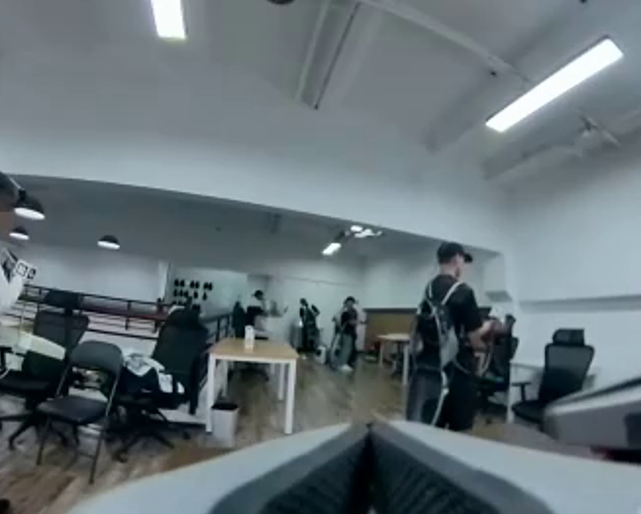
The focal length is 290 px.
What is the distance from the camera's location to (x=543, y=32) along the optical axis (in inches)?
70.62

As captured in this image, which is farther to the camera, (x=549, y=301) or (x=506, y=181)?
(x=506, y=181)

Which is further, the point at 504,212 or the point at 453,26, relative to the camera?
the point at 504,212

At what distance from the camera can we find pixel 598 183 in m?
2.512

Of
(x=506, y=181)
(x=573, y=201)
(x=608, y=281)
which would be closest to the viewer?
(x=608, y=281)

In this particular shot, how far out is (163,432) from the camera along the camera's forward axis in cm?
226.9

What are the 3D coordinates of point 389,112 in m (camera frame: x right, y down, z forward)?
(0.808, -1.788, 3.412)

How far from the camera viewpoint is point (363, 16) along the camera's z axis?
207.8cm

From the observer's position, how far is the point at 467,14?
1.923 meters

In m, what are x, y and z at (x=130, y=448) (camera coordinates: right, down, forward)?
(-1.536, 1.456, 1.885)

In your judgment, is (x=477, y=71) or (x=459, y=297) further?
(x=477, y=71)

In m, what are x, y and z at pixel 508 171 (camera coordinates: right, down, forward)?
(2.504, -1.200, 3.478)

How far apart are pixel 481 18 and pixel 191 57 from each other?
2.963 meters

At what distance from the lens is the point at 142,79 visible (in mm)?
2929

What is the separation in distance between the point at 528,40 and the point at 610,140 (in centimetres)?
136.9

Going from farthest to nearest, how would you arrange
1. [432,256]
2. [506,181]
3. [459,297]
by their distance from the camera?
[432,256] > [506,181] > [459,297]

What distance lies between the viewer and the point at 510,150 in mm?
3402

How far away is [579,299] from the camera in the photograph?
105.01 inches

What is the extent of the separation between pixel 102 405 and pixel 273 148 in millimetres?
2811

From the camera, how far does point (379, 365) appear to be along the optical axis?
5.950 meters

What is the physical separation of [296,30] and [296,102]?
89.0 centimetres

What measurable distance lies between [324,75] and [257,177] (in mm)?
1289

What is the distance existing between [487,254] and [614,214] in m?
1.762
